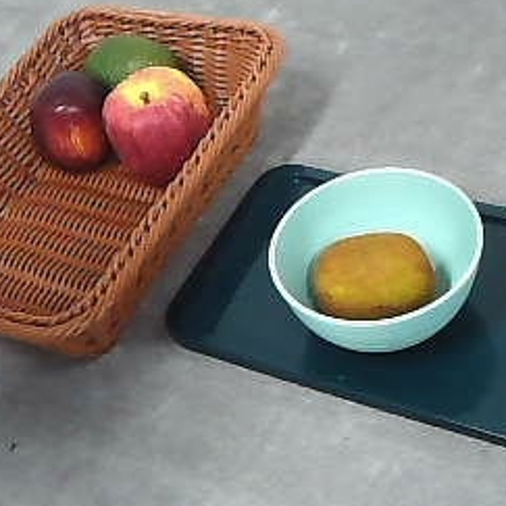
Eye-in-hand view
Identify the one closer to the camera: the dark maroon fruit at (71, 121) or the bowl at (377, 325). bowl
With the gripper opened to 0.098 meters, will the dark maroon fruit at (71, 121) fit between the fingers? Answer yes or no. Yes
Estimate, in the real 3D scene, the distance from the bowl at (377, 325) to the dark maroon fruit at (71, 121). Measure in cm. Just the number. 28.5
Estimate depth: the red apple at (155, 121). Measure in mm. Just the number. 606
